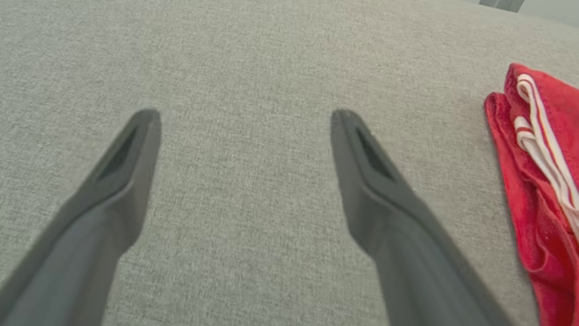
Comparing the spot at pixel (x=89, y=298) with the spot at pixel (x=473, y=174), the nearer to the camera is the spot at pixel (x=89, y=298).
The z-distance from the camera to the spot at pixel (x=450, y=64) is 34.1 cm.
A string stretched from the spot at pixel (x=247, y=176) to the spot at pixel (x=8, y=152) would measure 12.5 cm.
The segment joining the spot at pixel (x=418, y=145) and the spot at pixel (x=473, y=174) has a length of 3.3 cm.
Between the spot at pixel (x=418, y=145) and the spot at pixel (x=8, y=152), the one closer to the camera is the spot at pixel (x=8, y=152).
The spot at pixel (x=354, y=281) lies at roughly 20.7 cm from the camera.
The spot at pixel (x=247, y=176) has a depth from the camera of 22.7 cm.
